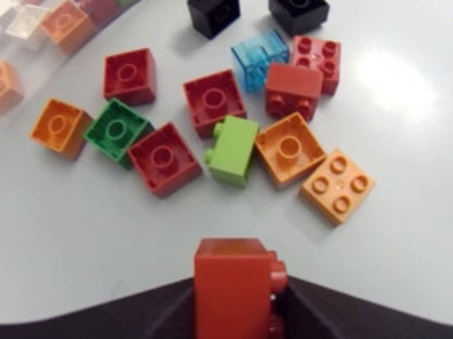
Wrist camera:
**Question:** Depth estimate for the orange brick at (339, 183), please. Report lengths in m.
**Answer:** 0.199 metres

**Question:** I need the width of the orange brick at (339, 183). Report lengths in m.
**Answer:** 0.030 metres

